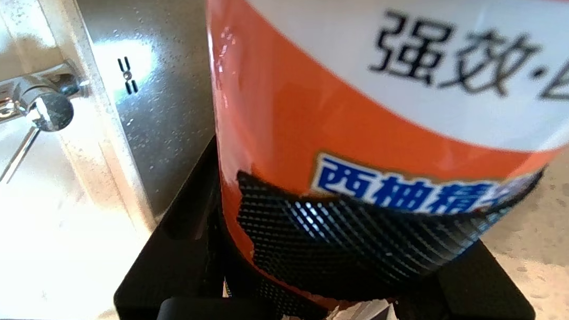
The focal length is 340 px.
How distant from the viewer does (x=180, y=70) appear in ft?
1.624

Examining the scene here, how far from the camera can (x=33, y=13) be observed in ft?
1.265

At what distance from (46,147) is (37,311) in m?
0.318

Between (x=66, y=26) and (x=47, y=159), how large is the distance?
0.743 feet

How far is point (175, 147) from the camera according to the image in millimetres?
542

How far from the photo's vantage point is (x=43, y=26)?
0.392 metres

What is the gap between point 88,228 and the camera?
61.1cm

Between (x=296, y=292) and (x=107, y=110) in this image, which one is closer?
(x=296, y=292)

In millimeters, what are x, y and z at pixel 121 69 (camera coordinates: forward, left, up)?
(431, 211, 118)

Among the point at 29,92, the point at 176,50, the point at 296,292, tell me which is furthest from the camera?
the point at 176,50

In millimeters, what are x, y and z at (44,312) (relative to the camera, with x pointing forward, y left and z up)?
(604, 437, -279)

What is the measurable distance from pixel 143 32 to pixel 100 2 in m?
0.061

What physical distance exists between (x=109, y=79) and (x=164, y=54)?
0.270 feet

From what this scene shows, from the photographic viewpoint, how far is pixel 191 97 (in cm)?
52.6

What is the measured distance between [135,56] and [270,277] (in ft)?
1.435

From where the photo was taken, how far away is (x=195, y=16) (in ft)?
1.571

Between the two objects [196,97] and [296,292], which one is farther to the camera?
[196,97]

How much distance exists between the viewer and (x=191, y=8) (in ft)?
1.543

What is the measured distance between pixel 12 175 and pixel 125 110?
20.2cm

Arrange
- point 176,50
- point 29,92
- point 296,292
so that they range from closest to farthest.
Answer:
point 296,292
point 29,92
point 176,50

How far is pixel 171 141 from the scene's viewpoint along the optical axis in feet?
1.742

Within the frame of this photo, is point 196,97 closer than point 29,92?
No

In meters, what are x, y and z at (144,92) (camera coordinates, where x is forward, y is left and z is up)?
(0.467, 0.195, 0.094)
